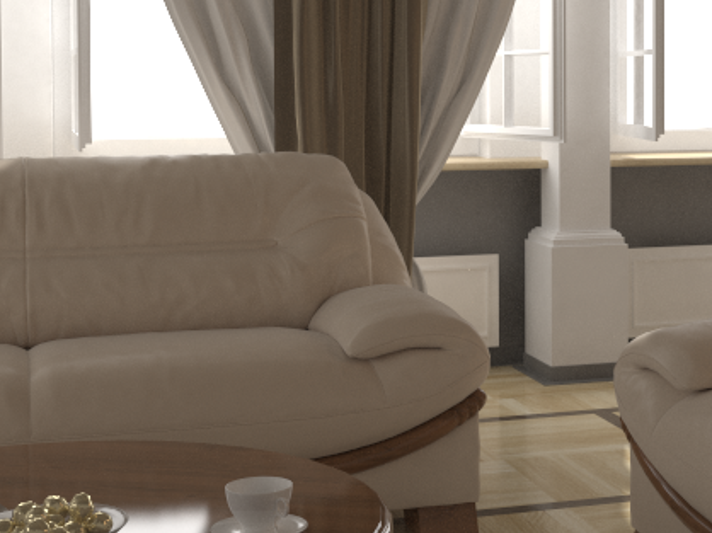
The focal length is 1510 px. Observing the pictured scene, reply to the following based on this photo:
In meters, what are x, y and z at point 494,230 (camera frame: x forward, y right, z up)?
(5.82, 0.53, 0.14)

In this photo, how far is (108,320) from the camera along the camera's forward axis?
3965mm

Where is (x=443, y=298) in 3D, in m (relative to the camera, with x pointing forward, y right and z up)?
(5.69, 0.33, -0.12)

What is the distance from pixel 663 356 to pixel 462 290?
8.21 ft

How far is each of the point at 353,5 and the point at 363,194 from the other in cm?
73

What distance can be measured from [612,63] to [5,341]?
293 cm

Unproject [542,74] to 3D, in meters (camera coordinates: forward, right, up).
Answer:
(5.60, 0.70, 0.72)

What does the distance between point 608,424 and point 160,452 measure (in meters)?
2.18

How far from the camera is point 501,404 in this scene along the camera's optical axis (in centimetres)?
517

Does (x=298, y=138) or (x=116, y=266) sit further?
(x=298, y=138)

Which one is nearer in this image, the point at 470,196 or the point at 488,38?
the point at 488,38

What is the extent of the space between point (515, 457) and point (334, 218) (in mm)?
922

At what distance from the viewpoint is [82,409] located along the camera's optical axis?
3.45m

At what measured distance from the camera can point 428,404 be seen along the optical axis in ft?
11.8

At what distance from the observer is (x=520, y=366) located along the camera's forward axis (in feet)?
19.0

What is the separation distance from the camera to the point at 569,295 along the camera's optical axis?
5471 mm

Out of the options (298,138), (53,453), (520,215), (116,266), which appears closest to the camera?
(53,453)

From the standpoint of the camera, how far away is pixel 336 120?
4.78 meters

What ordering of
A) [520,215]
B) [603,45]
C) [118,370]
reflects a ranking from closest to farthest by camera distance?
[118,370]
[603,45]
[520,215]

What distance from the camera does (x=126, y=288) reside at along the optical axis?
3962 millimetres

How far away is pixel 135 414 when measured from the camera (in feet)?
11.4

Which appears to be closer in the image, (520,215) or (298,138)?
(298,138)

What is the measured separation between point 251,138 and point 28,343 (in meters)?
1.17
